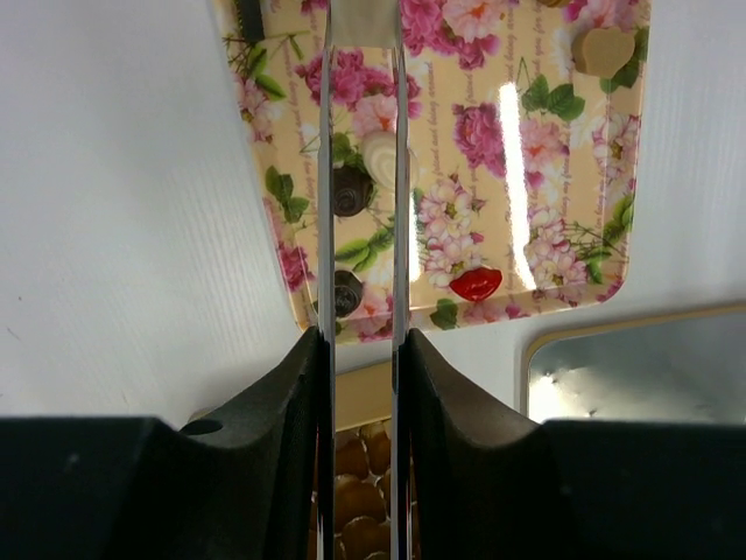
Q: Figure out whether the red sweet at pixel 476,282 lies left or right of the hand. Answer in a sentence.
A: For alignment with the red sweet at pixel 476,282, the direction of travel is right.
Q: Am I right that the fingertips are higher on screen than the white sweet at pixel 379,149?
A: No.
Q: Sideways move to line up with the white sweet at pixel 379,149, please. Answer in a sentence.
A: Laterally, the white sweet at pixel 379,149 lies away from the gripper tips by 0.7 cm to the right.
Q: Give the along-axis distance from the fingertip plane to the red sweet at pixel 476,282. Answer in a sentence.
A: The axial distance from the jaws to the red sweet at pixel 476,282 is 10.3 cm.
